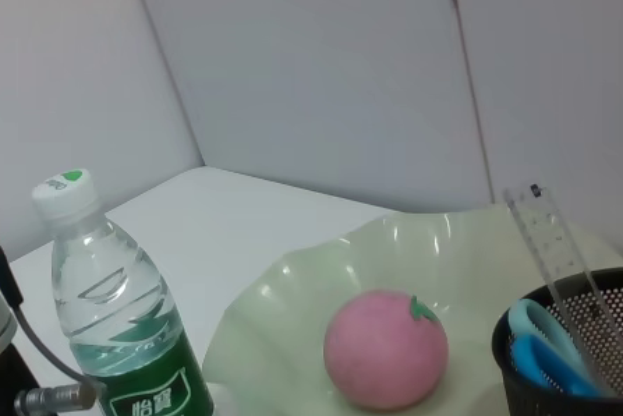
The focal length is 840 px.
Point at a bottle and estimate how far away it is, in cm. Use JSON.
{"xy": [119, 318], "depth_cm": 41.3}
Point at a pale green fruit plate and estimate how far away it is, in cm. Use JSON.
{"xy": [466, 263], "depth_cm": 50.5}
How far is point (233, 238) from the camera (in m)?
0.732
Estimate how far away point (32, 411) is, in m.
0.296
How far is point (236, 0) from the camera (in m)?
0.717
